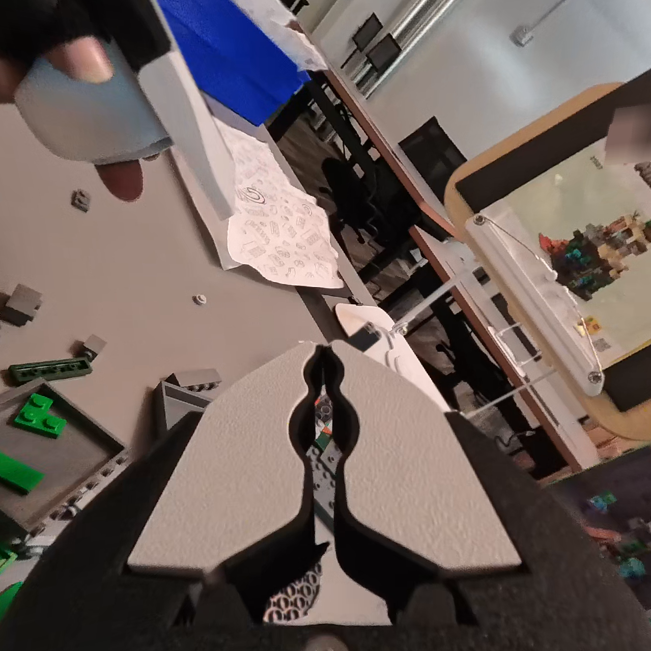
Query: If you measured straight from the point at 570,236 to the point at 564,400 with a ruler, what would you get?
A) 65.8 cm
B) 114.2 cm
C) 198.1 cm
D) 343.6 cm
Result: C) 198.1 cm
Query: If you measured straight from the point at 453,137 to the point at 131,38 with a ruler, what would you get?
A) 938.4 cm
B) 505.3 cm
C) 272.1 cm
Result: B) 505.3 cm
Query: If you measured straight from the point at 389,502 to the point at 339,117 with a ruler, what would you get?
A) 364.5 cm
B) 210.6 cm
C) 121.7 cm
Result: B) 210.6 cm
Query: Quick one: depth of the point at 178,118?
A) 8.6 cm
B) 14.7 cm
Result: B) 14.7 cm
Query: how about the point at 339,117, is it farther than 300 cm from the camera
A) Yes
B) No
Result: B) No
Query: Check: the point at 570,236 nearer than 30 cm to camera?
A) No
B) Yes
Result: A) No
